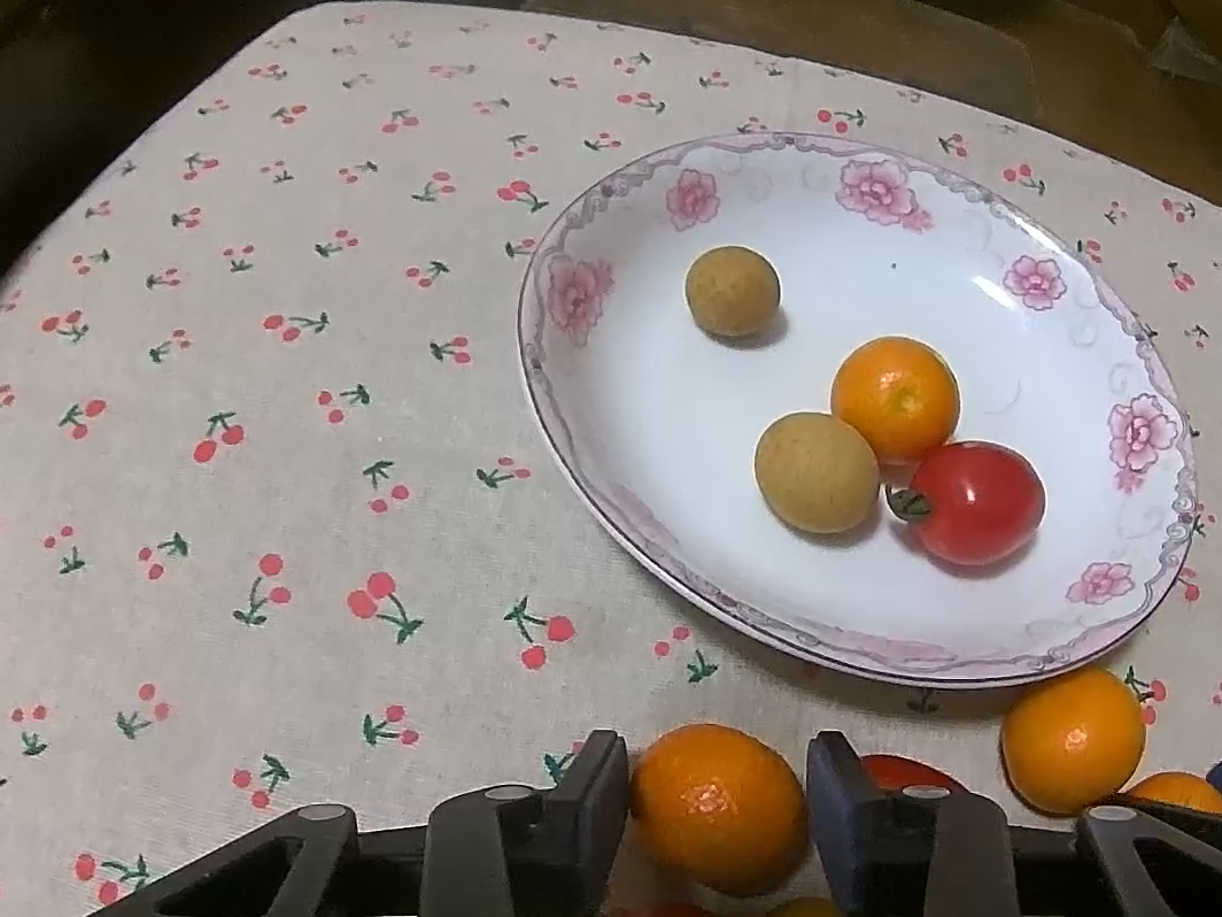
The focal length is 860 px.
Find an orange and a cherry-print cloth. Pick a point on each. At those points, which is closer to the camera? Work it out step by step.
Orange: pixel (720, 808), depth ~ 14.0 cm
Cherry-print cloth: pixel (213, 495), depth ~ 18.9 cm
Compare the depths: 14.0 < 18.9
Closer to the camera: orange
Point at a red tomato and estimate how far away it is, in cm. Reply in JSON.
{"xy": [976, 503], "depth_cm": 19.4}
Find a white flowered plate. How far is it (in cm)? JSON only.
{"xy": [603, 357], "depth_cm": 21.6}
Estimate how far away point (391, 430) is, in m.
0.208
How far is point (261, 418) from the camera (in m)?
0.202
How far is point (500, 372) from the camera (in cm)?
22.5
